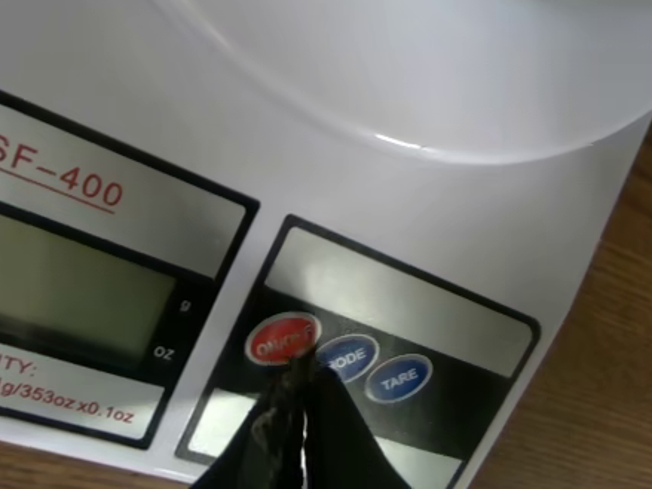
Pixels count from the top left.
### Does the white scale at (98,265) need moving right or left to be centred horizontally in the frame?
Right.

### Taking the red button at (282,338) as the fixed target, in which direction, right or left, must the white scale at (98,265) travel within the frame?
Right.

